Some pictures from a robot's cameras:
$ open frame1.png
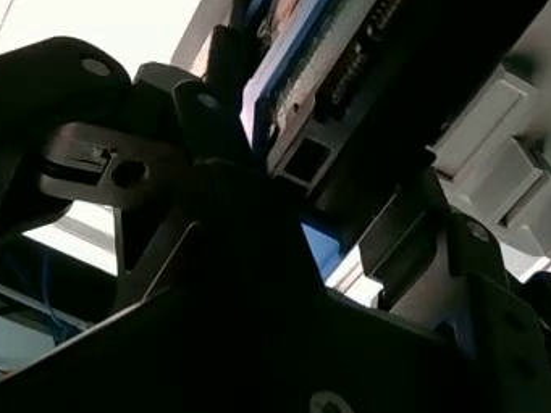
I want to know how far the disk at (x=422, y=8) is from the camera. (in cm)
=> 9.8 cm
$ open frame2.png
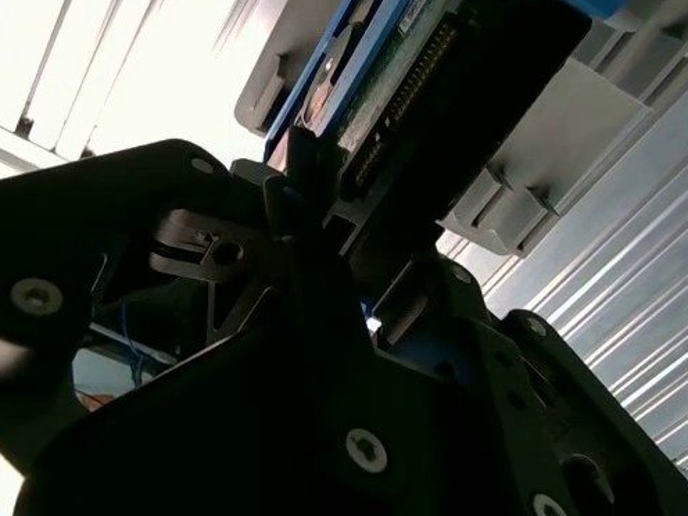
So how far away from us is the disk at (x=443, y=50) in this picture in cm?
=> 10.9 cm
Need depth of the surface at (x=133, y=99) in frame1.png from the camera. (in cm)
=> 10.9 cm
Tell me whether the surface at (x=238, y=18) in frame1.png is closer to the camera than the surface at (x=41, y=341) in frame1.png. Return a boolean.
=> true
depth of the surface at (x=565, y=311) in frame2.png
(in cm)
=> 41.9 cm
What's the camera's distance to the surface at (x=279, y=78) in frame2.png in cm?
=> 29.3 cm
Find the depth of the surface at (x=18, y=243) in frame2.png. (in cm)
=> 7.4 cm
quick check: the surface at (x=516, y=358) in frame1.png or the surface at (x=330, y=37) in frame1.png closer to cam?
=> the surface at (x=516, y=358) in frame1.png
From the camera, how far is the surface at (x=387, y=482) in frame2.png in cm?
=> 6.6 cm
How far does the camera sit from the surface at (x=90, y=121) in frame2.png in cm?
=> 31.4 cm
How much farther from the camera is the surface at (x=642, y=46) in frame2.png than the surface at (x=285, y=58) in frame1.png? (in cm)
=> 16.7 cm
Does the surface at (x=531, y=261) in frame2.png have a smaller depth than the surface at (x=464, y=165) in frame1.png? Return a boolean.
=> false
